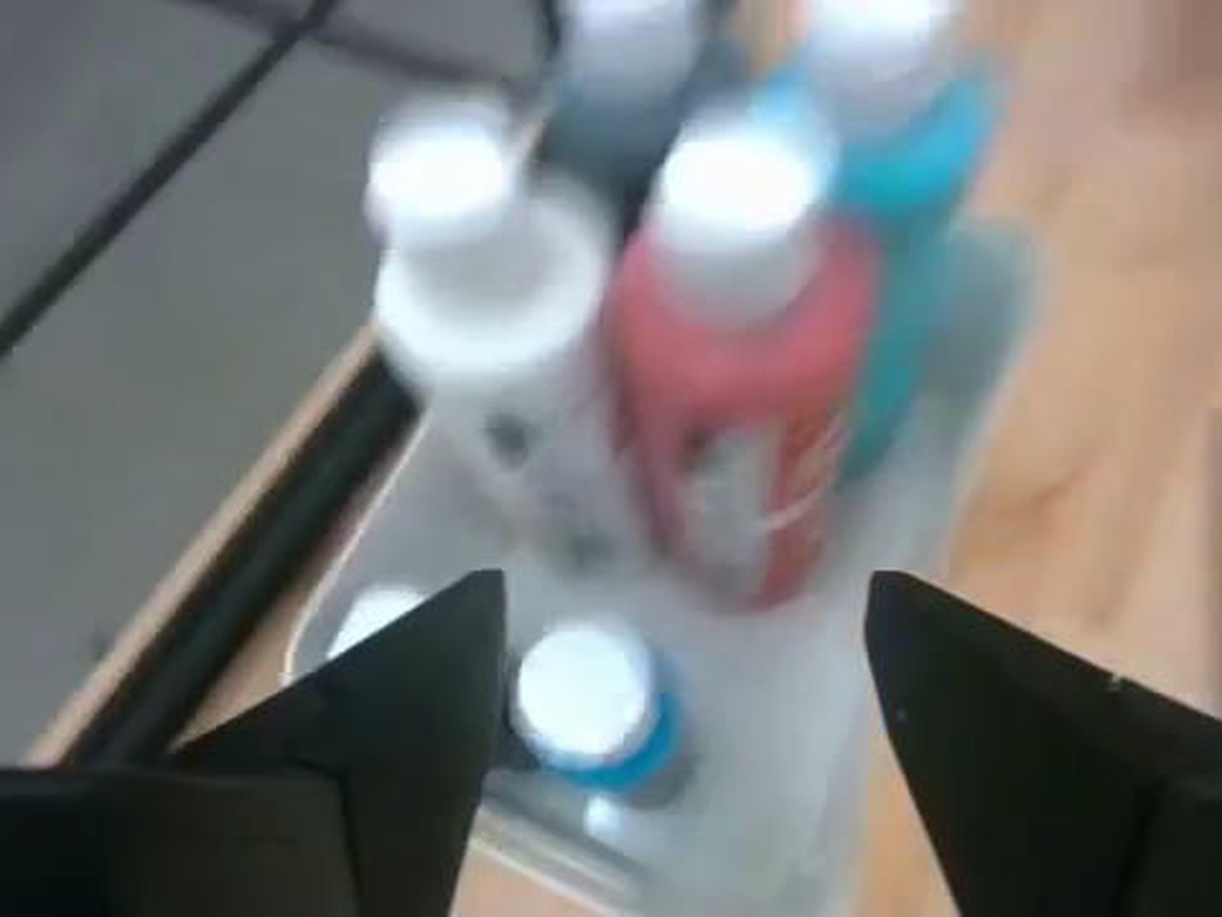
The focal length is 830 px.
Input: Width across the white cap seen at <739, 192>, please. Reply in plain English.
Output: About 28 mm across.
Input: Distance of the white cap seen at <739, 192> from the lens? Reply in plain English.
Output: It's about 131 mm away.
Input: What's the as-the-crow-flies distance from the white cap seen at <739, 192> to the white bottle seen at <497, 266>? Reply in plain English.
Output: Best guess: 46 mm.
